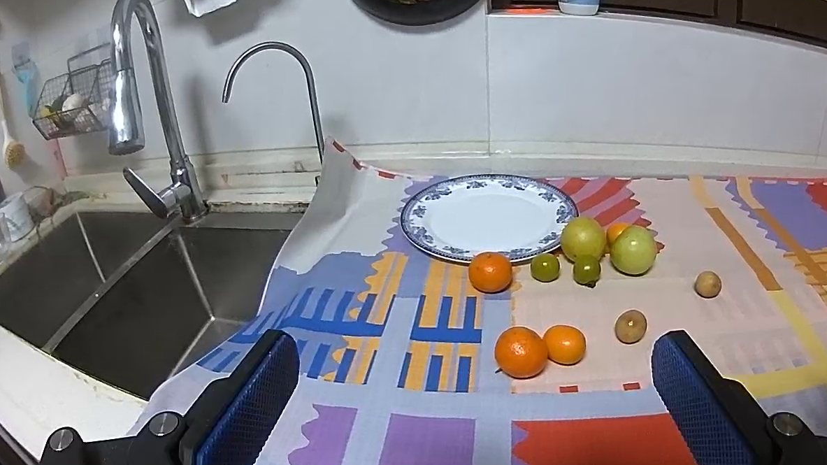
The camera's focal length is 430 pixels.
Q1. How wide is the orange fruit at pixel column 521, row 349 from the gripper's point of view? Measure in cm. Leave out the unit.
A1. 3.9

Q2. How far is the blue-patterned plate at pixel column 463, row 217 to the orange fruit at pixel column 521, row 349? Measure in cm. Leave out the unit.
A2. 25.8

